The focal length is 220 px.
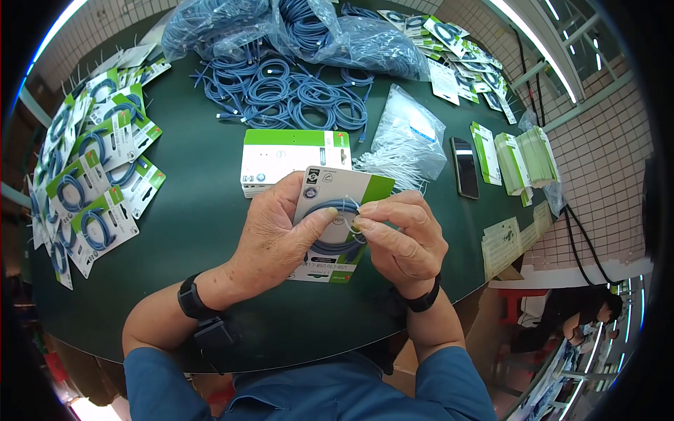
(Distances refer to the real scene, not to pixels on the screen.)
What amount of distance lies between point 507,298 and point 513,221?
137.5cm

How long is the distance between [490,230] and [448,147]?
24.5cm

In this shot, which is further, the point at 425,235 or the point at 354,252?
the point at 354,252

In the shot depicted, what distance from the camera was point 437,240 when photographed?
18.8 cm

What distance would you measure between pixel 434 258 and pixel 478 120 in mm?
625

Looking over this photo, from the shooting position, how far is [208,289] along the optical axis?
18.5 cm

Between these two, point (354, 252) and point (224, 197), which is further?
point (224, 197)

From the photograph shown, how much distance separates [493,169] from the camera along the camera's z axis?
1.640ft

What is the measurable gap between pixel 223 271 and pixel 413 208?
0.193 m

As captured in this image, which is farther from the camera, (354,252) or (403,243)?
(354,252)

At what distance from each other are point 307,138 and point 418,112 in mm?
275

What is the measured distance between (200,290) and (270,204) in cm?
12.4

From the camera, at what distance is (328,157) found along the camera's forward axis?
1.156 ft

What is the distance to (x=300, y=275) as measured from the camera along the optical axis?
29.6 cm

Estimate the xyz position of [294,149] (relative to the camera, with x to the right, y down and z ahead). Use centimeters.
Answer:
(-5.8, -9.6, 34.3)

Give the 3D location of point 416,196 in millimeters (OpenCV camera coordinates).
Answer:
(82, -11, 193)

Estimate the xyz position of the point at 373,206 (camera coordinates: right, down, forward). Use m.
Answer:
(0.039, -0.001, 0.193)

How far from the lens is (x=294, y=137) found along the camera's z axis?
34.8 centimetres

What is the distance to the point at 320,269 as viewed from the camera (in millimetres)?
294

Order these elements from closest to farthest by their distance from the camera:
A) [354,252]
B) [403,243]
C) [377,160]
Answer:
[403,243] → [354,252] → [377,160]

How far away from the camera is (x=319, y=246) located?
25.6cm

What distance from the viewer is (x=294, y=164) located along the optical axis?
33.5 centimetres

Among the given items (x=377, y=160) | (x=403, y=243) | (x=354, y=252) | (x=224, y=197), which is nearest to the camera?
(x=403, y=243)
